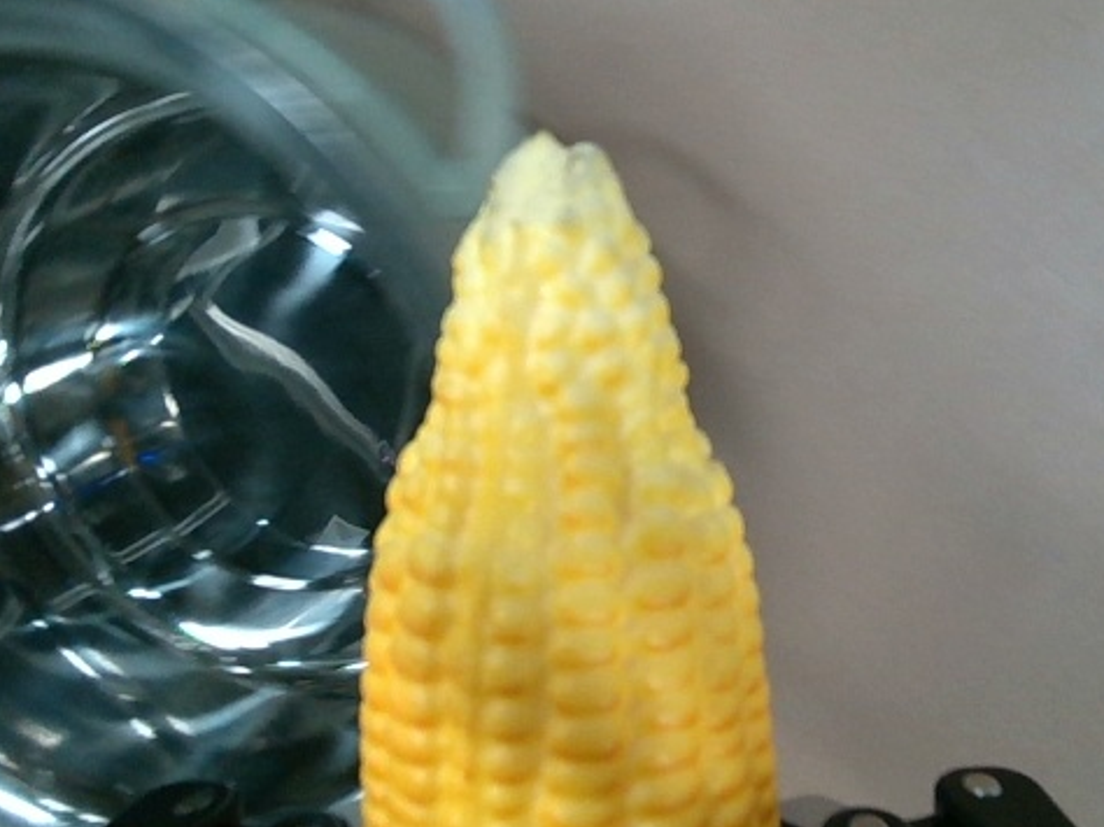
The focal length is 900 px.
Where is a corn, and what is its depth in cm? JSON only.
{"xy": [569, 741], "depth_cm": 9.0}
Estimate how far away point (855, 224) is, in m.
0.29
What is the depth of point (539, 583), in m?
0.09
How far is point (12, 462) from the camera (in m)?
0.30
